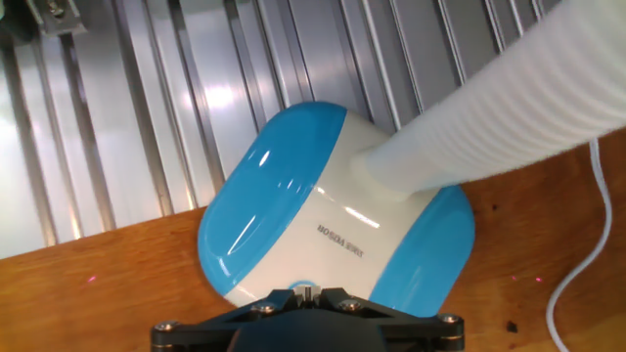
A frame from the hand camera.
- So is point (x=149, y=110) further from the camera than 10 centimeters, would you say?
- Yes
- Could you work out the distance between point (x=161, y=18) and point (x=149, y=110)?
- Roughly 6.7 centimeters
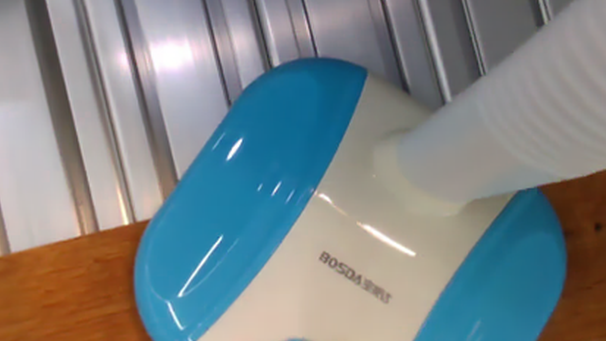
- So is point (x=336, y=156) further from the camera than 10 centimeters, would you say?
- Yes
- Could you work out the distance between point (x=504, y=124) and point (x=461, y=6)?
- Roughly 18.2 centimeters
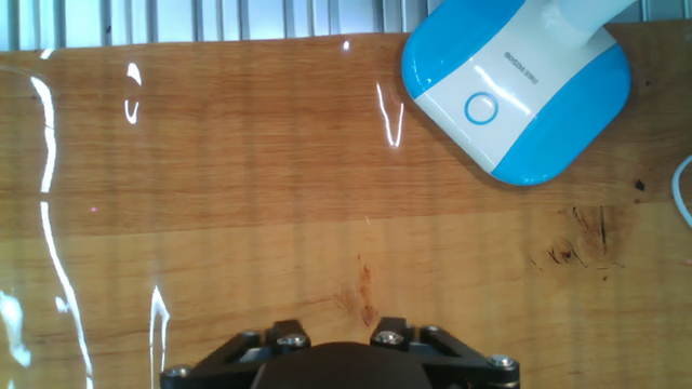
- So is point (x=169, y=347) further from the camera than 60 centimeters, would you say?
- No
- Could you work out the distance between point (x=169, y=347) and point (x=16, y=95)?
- Roughly 23.9 centimeters
